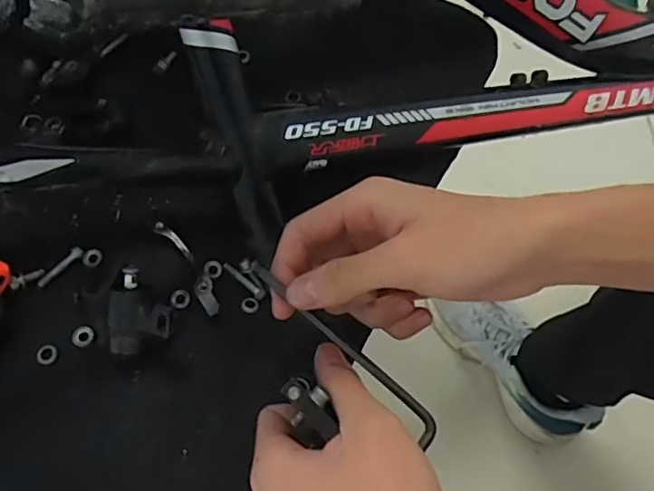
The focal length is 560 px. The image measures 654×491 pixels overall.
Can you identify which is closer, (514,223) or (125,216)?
(514,223)

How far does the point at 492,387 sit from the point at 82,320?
66.2 centimetres

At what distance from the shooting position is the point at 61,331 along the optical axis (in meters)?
0.341

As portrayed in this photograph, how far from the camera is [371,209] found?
270 mm

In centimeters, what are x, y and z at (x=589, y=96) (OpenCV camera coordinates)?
(21.4, -12.2, 46.0)

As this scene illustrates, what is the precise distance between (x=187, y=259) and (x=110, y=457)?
0.123m

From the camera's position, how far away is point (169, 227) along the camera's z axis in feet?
1.209

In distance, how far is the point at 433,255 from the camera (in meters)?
0.245

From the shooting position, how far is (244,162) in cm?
33.7

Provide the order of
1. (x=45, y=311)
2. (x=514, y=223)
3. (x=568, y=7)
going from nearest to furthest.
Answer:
1. (x=514, y=223)
2. (x=45, y=311)
3. (x=568, y=7)

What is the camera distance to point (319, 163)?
1.159 feet

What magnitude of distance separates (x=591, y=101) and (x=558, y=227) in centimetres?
26.1

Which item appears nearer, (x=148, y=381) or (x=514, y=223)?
(x=514, y=223)

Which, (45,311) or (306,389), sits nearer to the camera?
(306,389)

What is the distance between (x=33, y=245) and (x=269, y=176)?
16.4 centimetres

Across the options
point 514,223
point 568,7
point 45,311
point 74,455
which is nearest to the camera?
point 514,223

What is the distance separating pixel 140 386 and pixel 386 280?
0.550ft

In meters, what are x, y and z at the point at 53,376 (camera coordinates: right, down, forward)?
(-0.161, 0.077, 0.332)

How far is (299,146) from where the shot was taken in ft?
1.139

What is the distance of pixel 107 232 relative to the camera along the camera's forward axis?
0.372 m

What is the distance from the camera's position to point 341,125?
0.360m

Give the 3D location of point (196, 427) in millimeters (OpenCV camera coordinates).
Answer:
(-75, 103, 321)

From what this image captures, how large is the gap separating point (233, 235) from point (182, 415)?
0.115m
